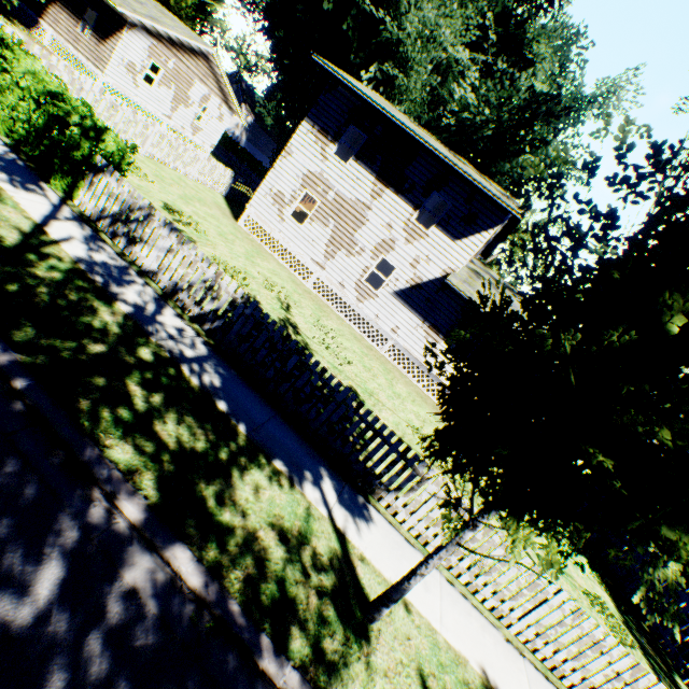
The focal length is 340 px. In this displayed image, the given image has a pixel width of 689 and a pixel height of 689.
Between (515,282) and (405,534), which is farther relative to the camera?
(515,282)

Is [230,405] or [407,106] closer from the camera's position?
[230,405]

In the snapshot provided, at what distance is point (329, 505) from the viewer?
5.49 meters

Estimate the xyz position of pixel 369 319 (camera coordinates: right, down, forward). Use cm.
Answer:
(122, -122, 1667)

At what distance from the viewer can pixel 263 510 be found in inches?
178

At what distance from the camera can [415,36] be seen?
75.9 feet

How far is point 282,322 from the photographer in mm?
10953

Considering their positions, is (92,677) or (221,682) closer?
(92,677)

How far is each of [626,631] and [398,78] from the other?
3149cm

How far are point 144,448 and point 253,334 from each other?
3.21 meters

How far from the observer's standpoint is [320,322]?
45.6 ft

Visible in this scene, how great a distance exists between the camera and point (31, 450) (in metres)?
3.38

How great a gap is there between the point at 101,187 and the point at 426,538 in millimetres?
9854

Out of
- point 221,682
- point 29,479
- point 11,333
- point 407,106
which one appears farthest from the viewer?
point 407,106

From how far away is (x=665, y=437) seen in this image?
2.80 metres

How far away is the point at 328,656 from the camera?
3.62m

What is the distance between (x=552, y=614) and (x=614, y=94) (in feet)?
138

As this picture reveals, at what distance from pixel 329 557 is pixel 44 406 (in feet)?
12.7

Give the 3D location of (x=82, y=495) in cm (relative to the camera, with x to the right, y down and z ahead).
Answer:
(-256, 148, 337)

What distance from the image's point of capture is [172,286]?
7297 mm

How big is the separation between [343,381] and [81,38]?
26.9 m

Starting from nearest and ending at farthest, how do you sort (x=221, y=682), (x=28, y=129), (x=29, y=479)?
(x=221, y=682) → (x=29, y=479) → (x=28, y=129)

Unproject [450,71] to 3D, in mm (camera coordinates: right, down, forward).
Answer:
(8898, -22899, 28906)
